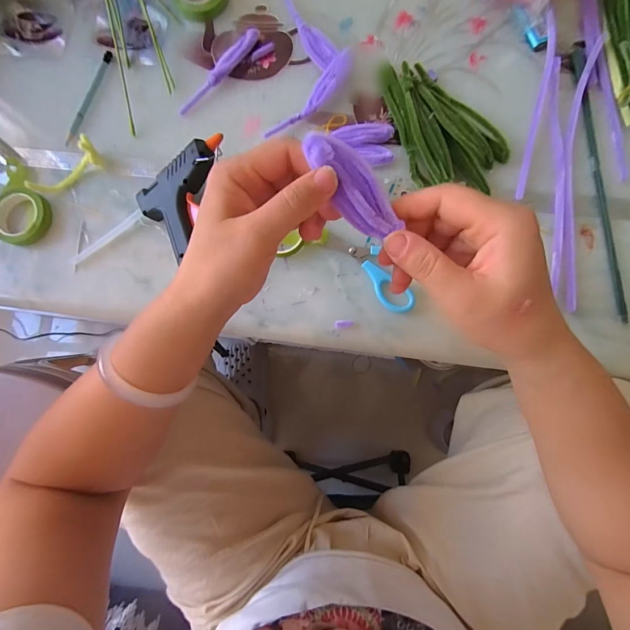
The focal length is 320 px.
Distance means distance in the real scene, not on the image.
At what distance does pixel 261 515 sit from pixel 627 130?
58.8 centimetres

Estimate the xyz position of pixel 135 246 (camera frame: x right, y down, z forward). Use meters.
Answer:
(-0.201, -0.077, 0.363)

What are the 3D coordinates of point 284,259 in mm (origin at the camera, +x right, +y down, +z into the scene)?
(-32, -59, 343)

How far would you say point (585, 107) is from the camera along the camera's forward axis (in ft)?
1.120

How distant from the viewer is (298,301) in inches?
13.28

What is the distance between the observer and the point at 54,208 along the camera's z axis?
0.370 m

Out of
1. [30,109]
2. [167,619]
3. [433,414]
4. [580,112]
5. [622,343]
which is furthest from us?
[433,414]

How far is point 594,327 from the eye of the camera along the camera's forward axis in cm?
31.1

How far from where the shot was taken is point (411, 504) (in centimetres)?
42.7

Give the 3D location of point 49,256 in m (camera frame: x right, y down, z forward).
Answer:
(-0.302, -0.067, 0.368)

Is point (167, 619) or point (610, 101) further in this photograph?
point (167, 619)

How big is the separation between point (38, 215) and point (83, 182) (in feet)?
0.198

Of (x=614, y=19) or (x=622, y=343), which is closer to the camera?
(x=622, y=343)

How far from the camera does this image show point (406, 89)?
13.60 inches

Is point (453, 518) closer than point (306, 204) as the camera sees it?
No

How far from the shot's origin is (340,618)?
11.72 inches

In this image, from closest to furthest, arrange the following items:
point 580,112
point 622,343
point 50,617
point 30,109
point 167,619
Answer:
point 50,617 < point 622,343 < point 580,112 < point 30,109 < point 167,619

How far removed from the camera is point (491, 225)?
0.168m

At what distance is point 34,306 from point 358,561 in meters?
0.463

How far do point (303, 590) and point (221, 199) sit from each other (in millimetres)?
388

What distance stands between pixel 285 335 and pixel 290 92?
0.933 feet

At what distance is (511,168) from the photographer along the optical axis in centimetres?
33.7
